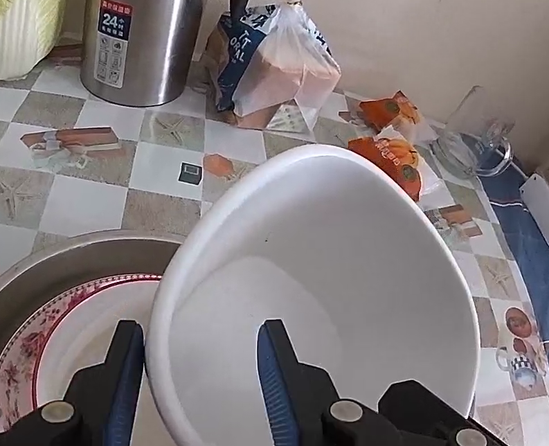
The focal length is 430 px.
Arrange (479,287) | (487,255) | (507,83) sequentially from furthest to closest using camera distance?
(507,83), (487,255), (479,287)

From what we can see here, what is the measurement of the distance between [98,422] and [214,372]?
0.067 metres

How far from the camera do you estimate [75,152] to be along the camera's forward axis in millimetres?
361

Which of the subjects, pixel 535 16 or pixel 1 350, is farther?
pixel 535 16

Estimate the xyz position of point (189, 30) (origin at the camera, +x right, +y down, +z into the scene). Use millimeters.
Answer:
(-82, -201, 403)

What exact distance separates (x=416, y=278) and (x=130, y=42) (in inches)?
13.89

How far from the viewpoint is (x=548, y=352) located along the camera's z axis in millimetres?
429

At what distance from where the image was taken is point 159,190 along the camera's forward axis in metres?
0.369

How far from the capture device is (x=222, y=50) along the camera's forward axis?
43.6 centimetres

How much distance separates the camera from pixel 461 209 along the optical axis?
532 mm

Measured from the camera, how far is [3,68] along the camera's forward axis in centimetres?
35.4

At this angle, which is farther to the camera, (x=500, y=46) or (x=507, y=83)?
(x=507, y=83)

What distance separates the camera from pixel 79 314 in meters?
0.222

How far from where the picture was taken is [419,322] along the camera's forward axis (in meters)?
0.154

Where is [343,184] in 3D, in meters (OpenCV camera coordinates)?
(0.024, -0.013, 0.142)

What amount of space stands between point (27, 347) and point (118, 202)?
0.565 feet

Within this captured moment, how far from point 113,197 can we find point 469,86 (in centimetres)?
58.1

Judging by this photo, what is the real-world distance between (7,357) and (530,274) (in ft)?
1.933

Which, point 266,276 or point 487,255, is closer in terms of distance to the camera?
point 266,276

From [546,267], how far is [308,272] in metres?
0.546

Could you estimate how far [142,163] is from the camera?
378 mm

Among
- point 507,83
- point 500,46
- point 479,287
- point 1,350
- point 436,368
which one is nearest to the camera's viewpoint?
point 436,368

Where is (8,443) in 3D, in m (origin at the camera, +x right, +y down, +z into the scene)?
(-0.048, 0.042, 0.060)
